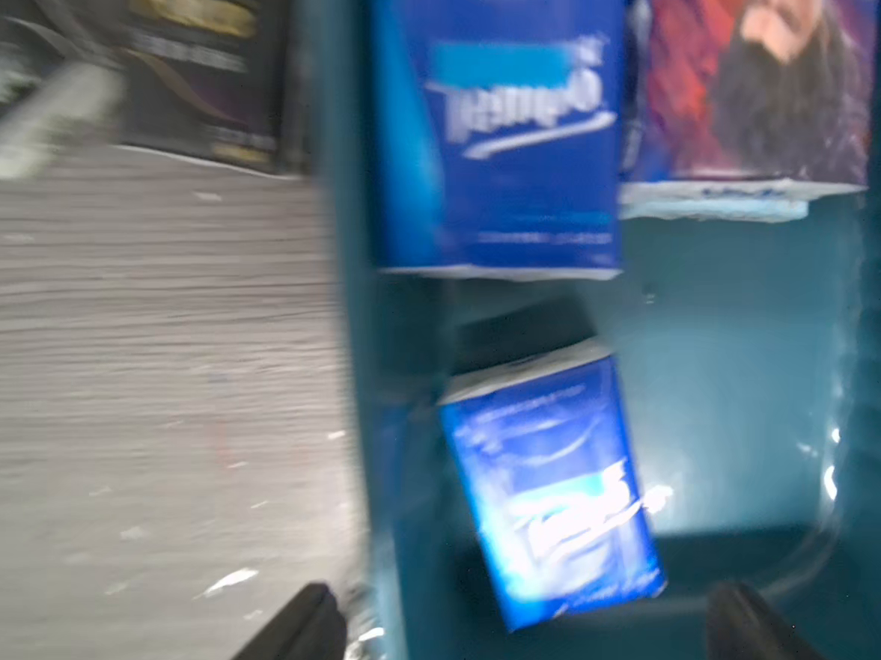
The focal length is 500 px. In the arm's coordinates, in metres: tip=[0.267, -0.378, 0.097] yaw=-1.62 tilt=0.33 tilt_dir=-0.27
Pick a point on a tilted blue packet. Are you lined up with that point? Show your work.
Tilted blue packet: pixel (553, 497)
Where the gripper would land: (501, 499)
Offset right in the image: about 0.014 m
Offset up in the image: about 0.000 m
Image right, in the arm's axes = (cos(yaw), sin(yaw)) = (cos(-1.62), sin(-1.62)) = (-0.049, -0.999)
Image up, in the arm's axes = (-sin(yaw), cos(yaw)) = (0.999, -0.049)
Move = offset right * image right + offset up * image up = 0.014 * (-0.049, -0.999) + 0.000 * (0.999, -0.049) = (-0.001, -0.014) m
New position = tip + move = (0.267, -0.378) + (-0.001, -0.014) = (0.266, -0.392) m
Length of the move = sqrt((-0.001)^2 + (-0.014)^2) = 0.014 m
Lined up (within 0.02 m)? 0.014 < 0.02, so yes
